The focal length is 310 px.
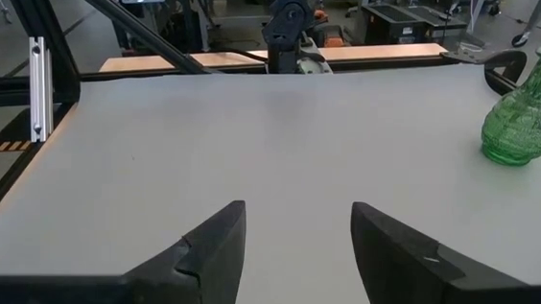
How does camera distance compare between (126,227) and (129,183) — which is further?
(129,183)

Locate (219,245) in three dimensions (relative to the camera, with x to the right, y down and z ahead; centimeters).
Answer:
(-1.2, 2.1, 7.0)

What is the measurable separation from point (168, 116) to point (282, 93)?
7.21 inches

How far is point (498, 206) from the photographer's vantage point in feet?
1.07

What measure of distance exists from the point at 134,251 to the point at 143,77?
36.0 centimetres

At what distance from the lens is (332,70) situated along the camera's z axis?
57.9 cm

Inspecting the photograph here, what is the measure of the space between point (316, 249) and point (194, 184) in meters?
0.16

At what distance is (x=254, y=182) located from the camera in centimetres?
35.7

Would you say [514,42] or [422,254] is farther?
[514,42]

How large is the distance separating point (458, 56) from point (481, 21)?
3730 millimetres

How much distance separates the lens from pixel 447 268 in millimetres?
61

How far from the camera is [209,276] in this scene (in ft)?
0.20

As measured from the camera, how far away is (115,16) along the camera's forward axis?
44.5cm

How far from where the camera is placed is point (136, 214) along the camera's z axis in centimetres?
32.1

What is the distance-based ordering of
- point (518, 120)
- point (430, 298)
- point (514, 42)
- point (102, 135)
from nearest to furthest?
point (430, 298) → point (518, 120) → point (102, 135) → point (514, 42)

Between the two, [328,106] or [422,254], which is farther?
[328,106]

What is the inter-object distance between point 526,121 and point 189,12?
8.078 ft

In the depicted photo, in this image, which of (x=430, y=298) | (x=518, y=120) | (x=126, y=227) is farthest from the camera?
(x=518, y=120)

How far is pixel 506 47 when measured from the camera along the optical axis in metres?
2.90

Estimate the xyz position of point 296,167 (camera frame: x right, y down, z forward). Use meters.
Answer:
(0.032, 0.019, 0.376)

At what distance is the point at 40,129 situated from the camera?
1.437 feet

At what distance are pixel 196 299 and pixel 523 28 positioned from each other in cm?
444.9

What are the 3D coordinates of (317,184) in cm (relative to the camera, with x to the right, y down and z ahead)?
(5.3, 3.7, 35.3)
